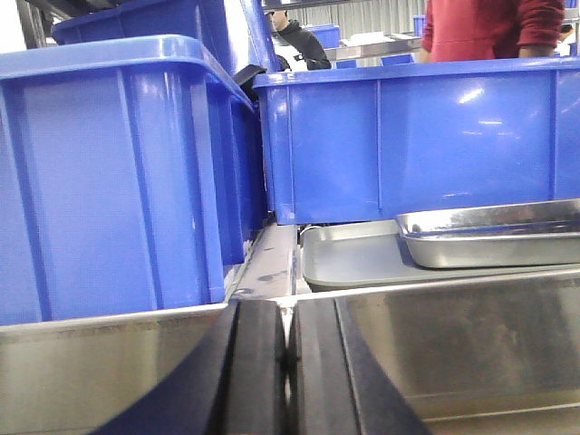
Operator: Depth reading at point 129,335, in centimetres?
Robot: 25.5 cm
Operator: Let me know how far beyond point 111,277 point 435,99 sits along the viewing direction. Give it in centimetres.
Robot: 24.1 cm
Operator: what depth is point 75,80 at
Give it in centimetres.
Robot: 25.3 cm
Operator: What distance separates point 111,277 from point 139,85, in centimetres?
Robot: 11.4 cm
